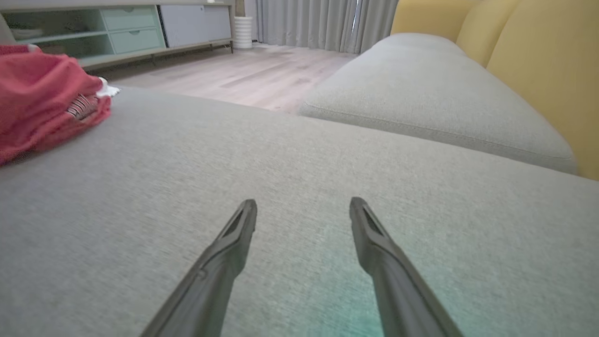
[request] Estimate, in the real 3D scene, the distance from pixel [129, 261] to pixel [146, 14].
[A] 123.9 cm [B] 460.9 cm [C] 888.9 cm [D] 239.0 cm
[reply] D
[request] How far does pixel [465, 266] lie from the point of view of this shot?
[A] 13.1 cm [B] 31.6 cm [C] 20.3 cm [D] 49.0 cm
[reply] A
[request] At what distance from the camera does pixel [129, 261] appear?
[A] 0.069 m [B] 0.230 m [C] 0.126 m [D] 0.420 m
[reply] C
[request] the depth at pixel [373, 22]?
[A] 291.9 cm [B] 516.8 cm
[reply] A
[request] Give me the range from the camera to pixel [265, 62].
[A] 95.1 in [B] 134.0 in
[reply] A
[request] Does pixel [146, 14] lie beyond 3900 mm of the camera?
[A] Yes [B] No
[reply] B
